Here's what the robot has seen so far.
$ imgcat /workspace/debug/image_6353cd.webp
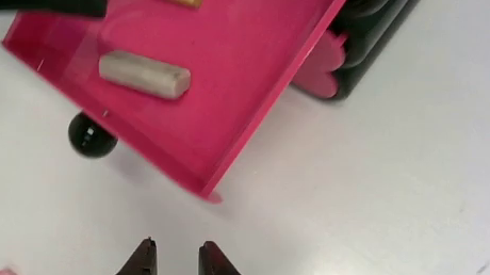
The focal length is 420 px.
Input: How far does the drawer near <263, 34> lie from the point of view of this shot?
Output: 237 millimetres.
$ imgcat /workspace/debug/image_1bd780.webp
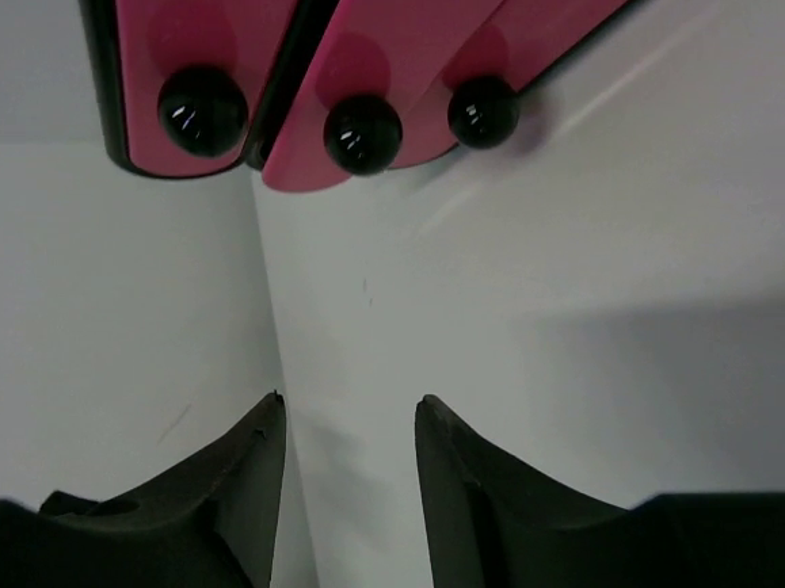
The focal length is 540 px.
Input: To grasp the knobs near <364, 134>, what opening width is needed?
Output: 29 millimetres.
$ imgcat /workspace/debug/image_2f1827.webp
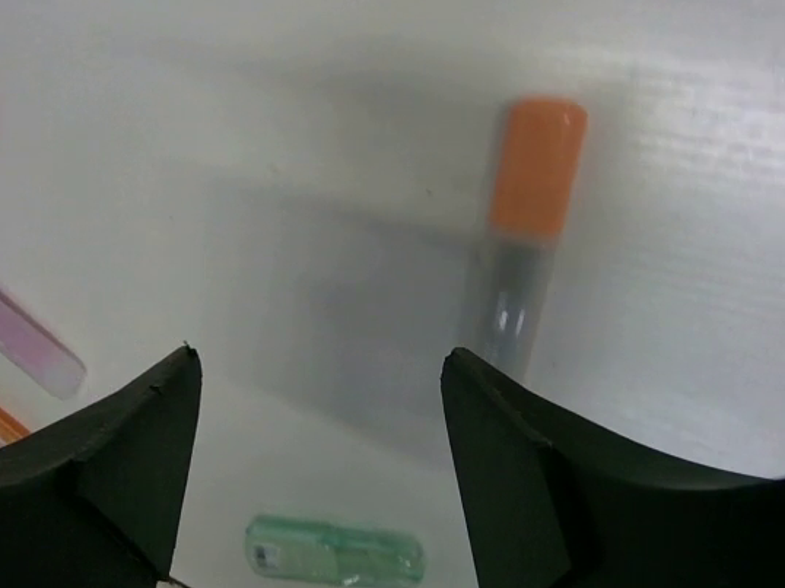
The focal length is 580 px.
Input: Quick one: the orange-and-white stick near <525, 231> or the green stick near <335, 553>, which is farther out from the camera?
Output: The green stick.
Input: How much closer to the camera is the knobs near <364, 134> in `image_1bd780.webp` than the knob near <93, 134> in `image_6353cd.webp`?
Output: 53 millimetres.
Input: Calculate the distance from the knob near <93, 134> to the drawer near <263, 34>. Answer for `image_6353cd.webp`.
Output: 114 millimetres.
